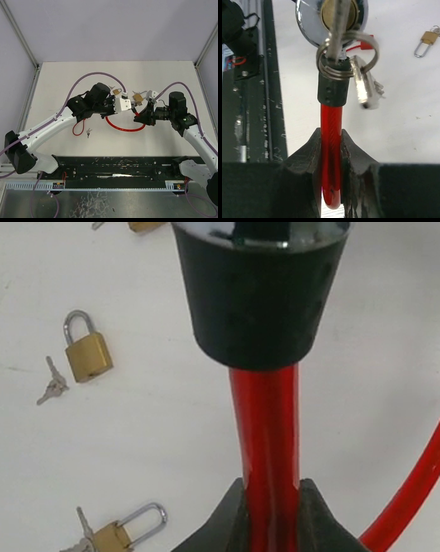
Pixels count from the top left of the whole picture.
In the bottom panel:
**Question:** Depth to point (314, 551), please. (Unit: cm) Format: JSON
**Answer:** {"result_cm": 8.5}

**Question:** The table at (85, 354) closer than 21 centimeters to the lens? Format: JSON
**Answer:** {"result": false}

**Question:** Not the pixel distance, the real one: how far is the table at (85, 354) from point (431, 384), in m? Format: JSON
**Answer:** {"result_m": 0.278}

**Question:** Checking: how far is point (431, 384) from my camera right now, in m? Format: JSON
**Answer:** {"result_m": 0.311}

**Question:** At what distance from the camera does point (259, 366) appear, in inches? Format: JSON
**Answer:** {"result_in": 3.5}

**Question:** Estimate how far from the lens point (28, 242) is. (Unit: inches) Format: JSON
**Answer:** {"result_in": 18.5}

